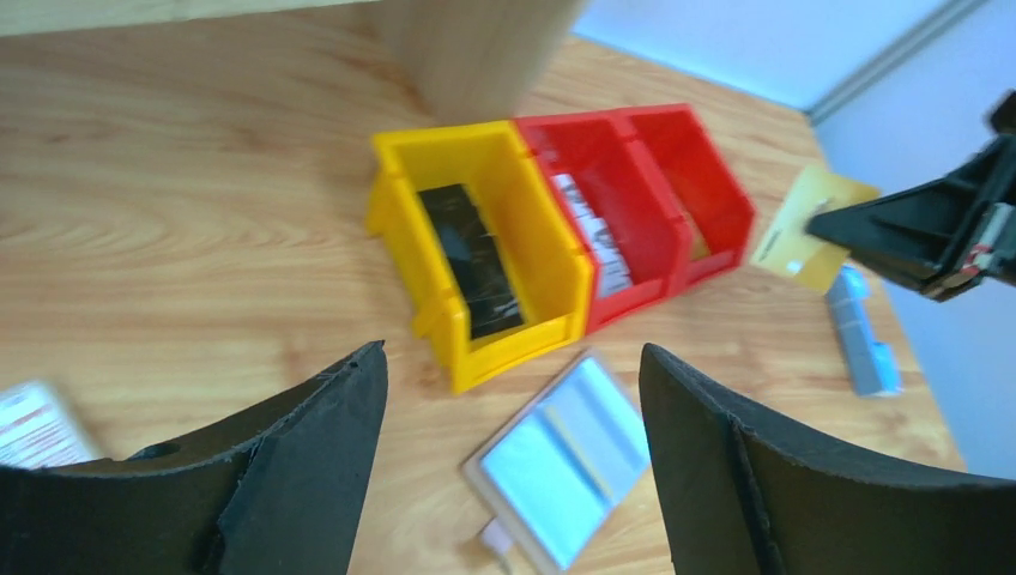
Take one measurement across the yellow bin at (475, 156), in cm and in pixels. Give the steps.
True size ≈ 18.2 cm
Opposite edges: (425, 129), (530, 358)
Size in the image = sqrt((530 - 425)^2 + (358 - 129)^2) = 252 px
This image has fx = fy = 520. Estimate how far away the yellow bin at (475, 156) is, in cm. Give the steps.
Distance = focal length * true size / size in the image = 520 * 18.2 / 252 = 37.6 cm
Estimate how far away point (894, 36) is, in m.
0.76
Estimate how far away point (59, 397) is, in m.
0.28
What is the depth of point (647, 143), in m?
0.55
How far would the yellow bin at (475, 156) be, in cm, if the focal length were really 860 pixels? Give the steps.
Distance = focal length * true size / size in the image = 860 * 18.2 / 252 = 62.1 cm
